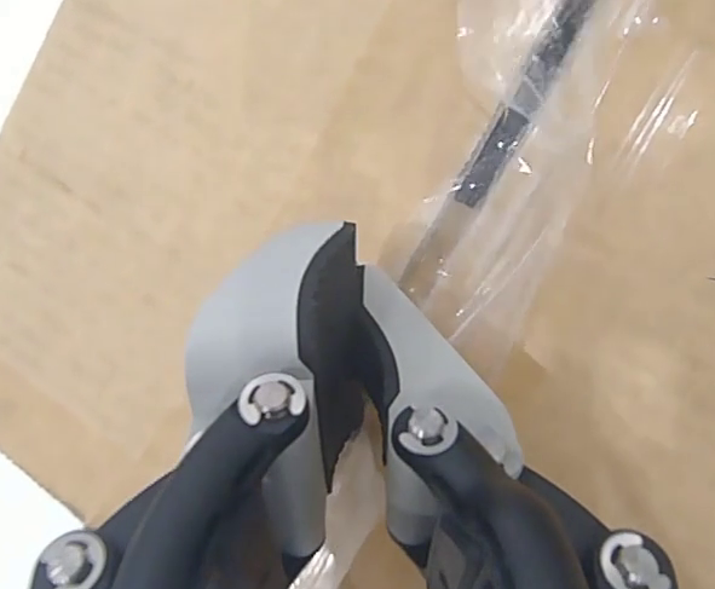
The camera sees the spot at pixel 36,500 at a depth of thirty-five centimetres.
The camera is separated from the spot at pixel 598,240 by twelve centimetres.
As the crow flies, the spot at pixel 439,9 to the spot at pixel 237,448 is ten centimetres.
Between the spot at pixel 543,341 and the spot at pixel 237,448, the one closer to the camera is the spot at pixel 237,448.
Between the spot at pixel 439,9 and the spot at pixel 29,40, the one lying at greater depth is the spot at pixel 29,40.
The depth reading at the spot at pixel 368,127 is thirteen centimetres.
